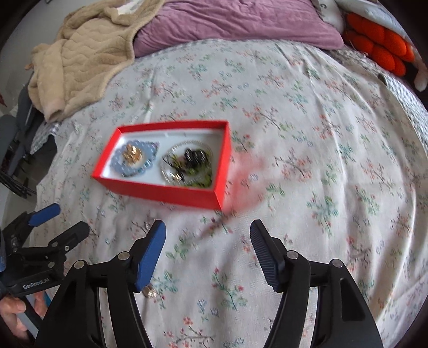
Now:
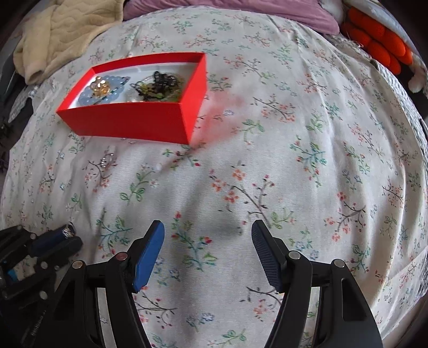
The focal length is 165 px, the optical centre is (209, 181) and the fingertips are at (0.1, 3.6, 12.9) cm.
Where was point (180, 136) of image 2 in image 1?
[213, 205]
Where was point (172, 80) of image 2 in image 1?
[202, 156]
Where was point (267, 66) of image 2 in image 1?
[284, 114]
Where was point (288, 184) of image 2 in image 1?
[304, 239]
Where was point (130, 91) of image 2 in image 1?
[163, 162]
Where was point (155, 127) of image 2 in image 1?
[192, 201]
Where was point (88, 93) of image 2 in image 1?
[119, 156]
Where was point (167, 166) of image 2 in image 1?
[205, 232]
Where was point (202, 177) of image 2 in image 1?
[235, 241]
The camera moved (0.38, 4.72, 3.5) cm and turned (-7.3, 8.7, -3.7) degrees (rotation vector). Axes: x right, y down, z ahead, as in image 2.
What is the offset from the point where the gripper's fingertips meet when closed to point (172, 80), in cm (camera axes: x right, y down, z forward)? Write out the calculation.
In image 1: (202, 156)
Lens distortion: too large to triangulate
Depth by eye ≈ 13.7 cm
Right of the camera ≈ -3.6 cm
Down from the camera ≈ -9.8 cm
Offset = (right, down, depth) - fingertips = (-3.6, -9.8, 13.7) - (0.1, 3.6, 12.9) = (-3.7, -13.4, 0.8) cm
Between the fingers? no
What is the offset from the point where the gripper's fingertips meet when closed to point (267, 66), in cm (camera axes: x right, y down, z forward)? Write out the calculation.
In image 1: (284, 114)
Lens distortion: too large to triangulate
Depth by eye ≈ 20.0 cm
Right of the camera ≈ 9.0 cm
Down from the camera ≈ -17.9 cm
Offset = (right, down, depth) - fingertips = (9.0, -17.9, 20.0) - (0.1, 3.6, 12.9) = (8.9, -21.5, 7.1) cm
Between the fingers? no
